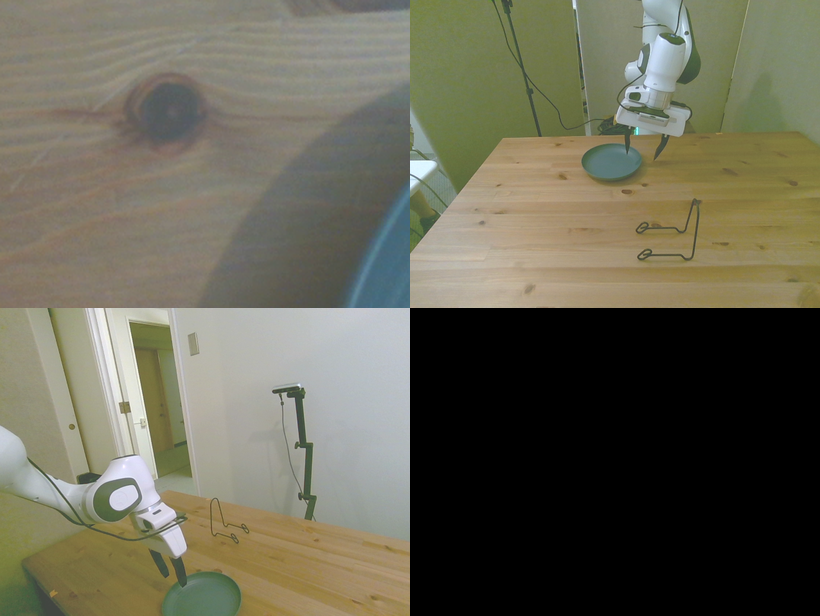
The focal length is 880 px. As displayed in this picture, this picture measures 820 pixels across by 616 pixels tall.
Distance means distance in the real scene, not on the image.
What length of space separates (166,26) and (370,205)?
0.058 m

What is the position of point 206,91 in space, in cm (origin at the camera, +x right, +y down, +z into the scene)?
(0.0, -1.3, 18.9)

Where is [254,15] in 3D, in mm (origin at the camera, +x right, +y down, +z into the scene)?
(11, -30, 195)

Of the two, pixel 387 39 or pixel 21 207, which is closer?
pixel 21 207

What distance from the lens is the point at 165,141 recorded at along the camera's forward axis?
0.607ft

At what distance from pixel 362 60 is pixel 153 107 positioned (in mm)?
49

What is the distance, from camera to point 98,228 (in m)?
0.178

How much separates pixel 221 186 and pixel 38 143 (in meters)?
0.039

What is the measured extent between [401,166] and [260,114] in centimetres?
3.4

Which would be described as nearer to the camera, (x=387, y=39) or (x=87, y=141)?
(x=87, y=141)

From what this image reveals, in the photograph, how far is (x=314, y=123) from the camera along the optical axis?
19.4 centimetres

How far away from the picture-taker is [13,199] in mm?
175

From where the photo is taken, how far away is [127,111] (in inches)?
7.26

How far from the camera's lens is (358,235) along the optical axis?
0.192 metres

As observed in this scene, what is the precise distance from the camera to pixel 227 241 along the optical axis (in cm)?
18.4

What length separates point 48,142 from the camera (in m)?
0.179

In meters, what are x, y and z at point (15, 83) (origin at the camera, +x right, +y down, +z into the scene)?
(-0.039, -0.014, 0.180)

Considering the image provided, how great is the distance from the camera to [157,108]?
7.32 inches
